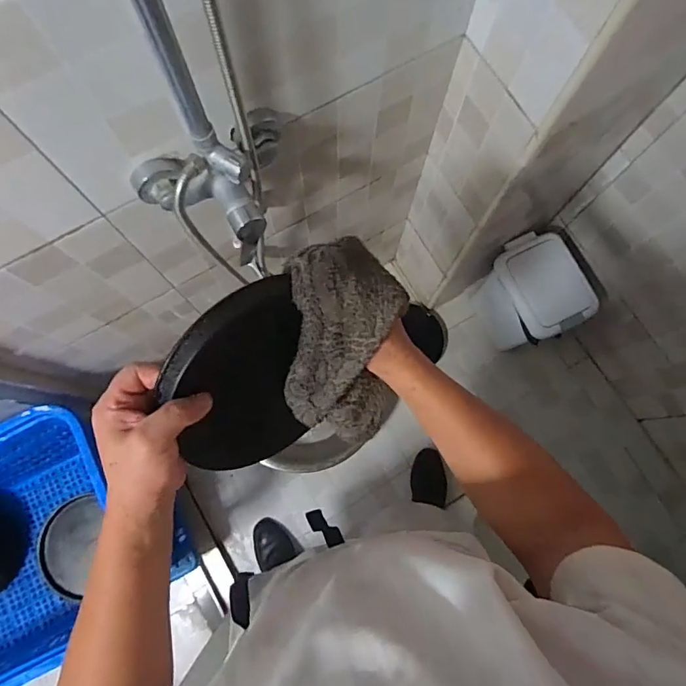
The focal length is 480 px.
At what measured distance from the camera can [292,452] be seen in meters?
1.290

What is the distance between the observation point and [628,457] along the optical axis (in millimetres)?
1464

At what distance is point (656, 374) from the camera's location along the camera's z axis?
1293mm

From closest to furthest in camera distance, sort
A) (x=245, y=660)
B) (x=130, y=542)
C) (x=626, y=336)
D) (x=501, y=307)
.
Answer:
(x=245, y=660) < (x=130, y=542) < (x=626, y=336) < (x=501, y=307)

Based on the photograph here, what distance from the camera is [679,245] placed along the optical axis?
106.3cm

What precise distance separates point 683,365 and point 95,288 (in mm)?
1343

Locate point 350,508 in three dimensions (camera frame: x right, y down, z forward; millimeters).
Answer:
(22, 490, 1423)

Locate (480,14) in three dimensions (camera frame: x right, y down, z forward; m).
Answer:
(0.197, -0.472, 0.691)

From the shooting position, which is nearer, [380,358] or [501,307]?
[380,358]

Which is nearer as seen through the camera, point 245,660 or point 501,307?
point 245,660

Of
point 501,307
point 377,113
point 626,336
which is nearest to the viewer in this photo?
point 377,113

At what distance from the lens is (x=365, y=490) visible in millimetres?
1427

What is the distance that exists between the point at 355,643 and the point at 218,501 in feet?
3.749

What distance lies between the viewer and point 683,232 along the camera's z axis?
3.398 feet

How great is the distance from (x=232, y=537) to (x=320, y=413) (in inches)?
40.13

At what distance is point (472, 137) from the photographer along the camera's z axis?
88.0 cm

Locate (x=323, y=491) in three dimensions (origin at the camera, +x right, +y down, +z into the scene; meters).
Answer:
(-0.059, 0.436, 1.417)

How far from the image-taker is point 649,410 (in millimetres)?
1356

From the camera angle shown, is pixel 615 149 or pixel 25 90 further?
pixel 615 149

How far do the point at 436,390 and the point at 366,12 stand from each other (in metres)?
0.463

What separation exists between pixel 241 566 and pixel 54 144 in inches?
46.06

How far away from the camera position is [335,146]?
0.802 metres

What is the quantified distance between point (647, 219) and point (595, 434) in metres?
0.714
